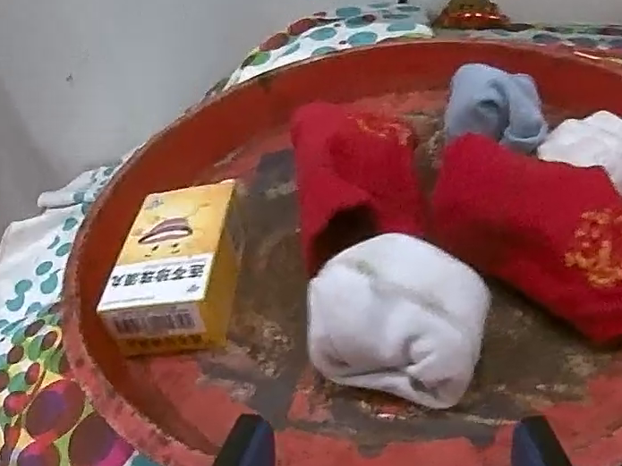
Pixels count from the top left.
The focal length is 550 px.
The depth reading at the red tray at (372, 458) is 7.1 inches.
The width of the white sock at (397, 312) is 2.3 inches.
